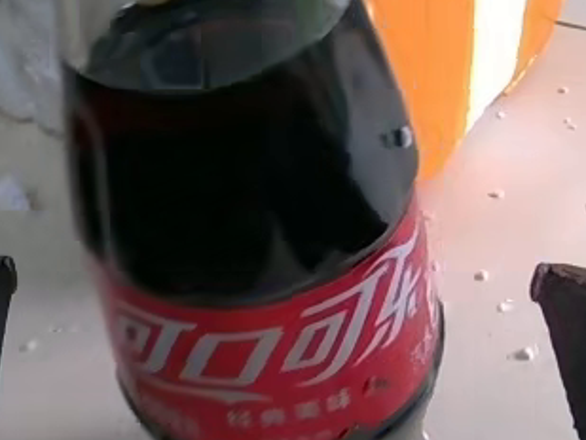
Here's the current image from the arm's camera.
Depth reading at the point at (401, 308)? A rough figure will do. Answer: Roughly 0.11 meters from the viewpoint.
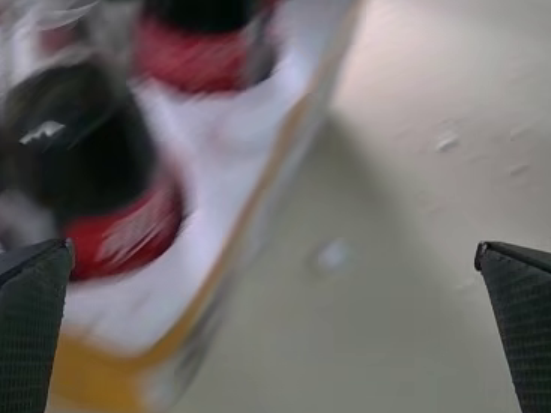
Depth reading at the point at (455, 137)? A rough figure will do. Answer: Roughly 0.36 meters from the viewpoint.
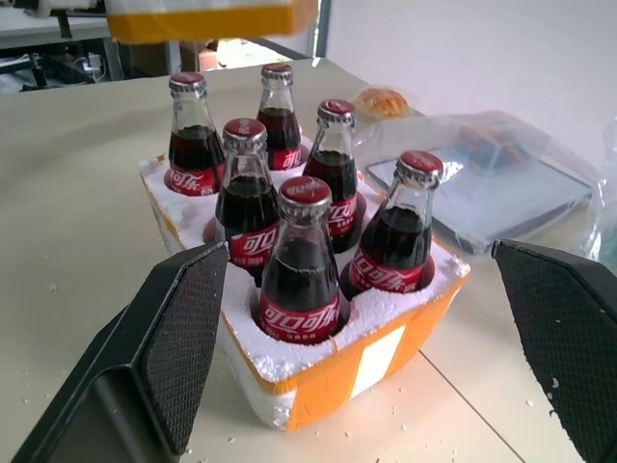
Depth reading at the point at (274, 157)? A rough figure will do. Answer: Roughly 0.36 meters from the viewpoint.
